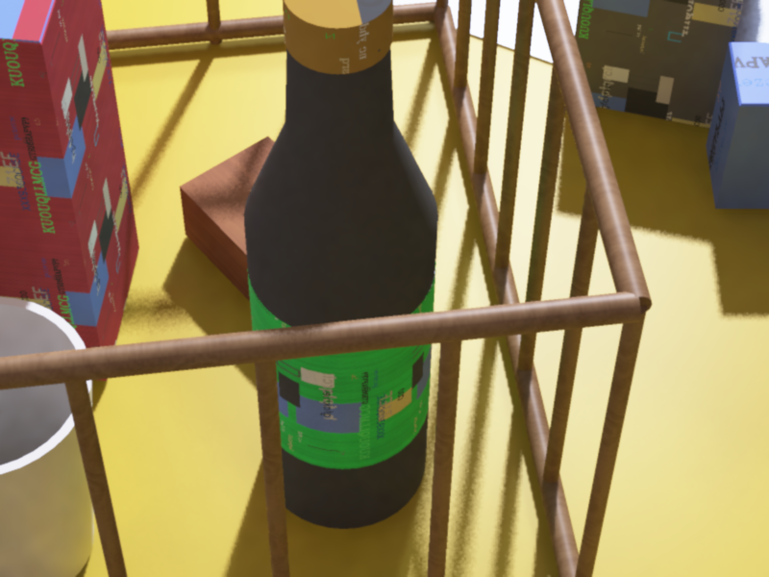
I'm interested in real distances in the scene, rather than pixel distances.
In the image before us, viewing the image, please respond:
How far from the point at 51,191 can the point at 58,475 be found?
0.317 feet

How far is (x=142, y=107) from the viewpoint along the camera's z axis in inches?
30.44

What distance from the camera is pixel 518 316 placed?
0.48m

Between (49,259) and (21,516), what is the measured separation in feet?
0.33

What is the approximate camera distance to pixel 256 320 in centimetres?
57.6

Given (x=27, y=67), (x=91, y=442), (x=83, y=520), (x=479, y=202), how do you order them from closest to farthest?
(x=91, y=442)
(x=27, y=67)
(x=83, y=520)
(x=479, y=202)

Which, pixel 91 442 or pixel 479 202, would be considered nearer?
pixel 91 442

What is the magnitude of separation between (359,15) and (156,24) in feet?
1.14

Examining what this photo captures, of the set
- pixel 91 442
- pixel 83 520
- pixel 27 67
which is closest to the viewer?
pixel 91 442

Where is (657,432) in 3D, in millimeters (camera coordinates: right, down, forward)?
(102, 54, 672)

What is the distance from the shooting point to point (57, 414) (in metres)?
0.61

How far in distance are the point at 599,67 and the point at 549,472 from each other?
0.20m

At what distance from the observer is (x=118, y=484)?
2.152ft

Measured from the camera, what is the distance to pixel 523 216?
2.418 ft

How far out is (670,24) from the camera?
727 millimetres

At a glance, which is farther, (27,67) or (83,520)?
(83,520)

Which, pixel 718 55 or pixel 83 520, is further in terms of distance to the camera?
pixel 718 55

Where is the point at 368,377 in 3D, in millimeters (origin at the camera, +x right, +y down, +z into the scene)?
(-5, 28, 572)

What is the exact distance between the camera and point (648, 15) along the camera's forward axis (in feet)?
2.38

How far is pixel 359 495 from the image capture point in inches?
24.69

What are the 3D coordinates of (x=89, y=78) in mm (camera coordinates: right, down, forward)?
(-100, -71, 610)
